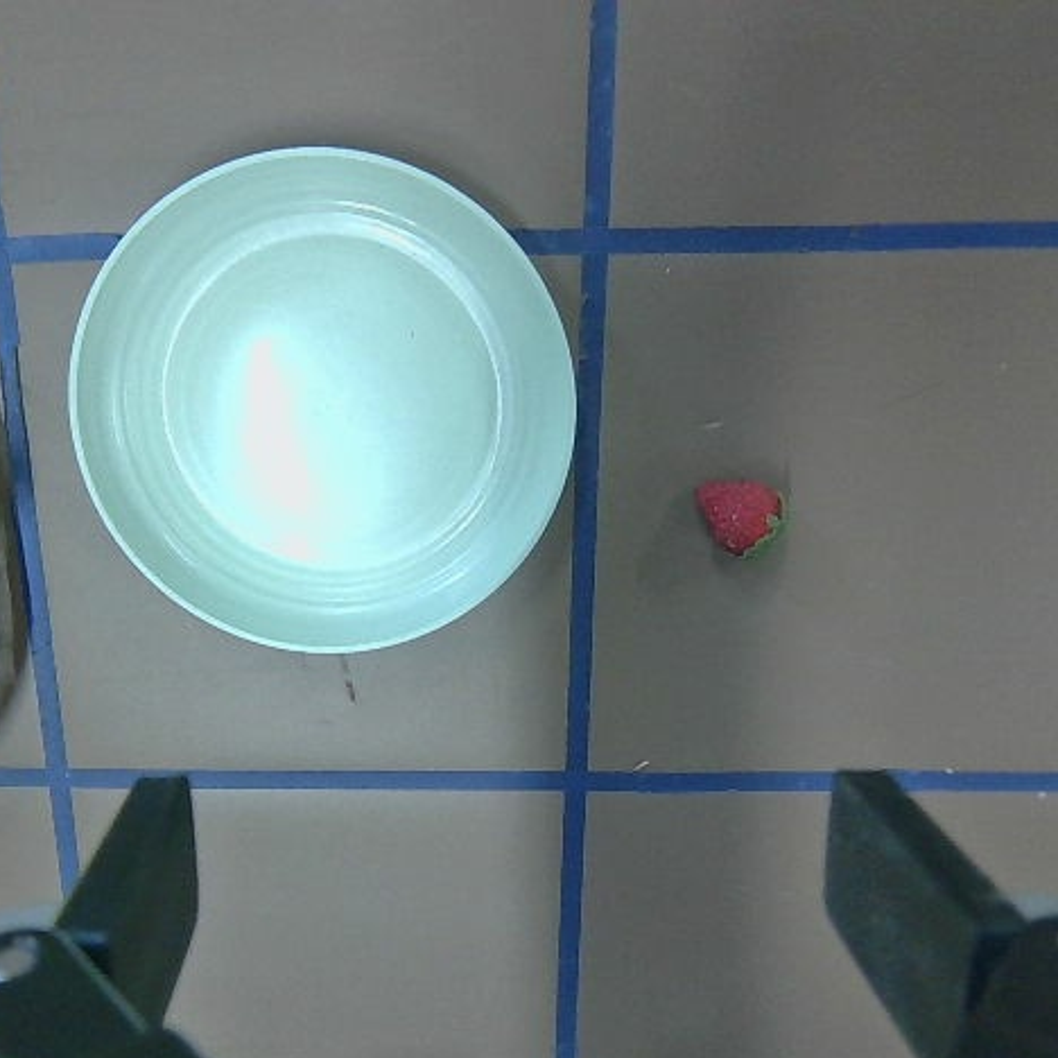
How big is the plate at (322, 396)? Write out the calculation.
Real span ≈ 19.8 cm
Opposite edges: (322, 148), (322, 652)
Apparent span = 652 - 148 = 504 px
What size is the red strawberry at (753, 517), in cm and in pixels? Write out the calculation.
Real span ≈ 3.0 cm
Opposite edges: (704, 517), (781, 517)
Apparent span = 781 - 704 = 77 px
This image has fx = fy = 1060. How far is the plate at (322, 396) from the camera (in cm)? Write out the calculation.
Depth = focal length · real span / apparent span = 1060 · 19.8 / 504 = 41.6 cm
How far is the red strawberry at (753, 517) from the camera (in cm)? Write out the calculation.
Depth = focal length · real span / apparent span = 1060 · 3.0 / 77 = 41.3 cm
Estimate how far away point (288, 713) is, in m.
0.48
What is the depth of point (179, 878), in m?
0.14
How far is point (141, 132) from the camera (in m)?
0.41
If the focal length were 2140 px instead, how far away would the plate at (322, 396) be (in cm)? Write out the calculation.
Depth = focal length · real span / apparent span = 2140 · 19.8 / 504 = 84.1 cm
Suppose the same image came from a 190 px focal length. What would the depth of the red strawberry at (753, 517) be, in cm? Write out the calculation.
Depth = focal length · real span / apparent span = 190 · 3.0 / 77 = 7.4 cm
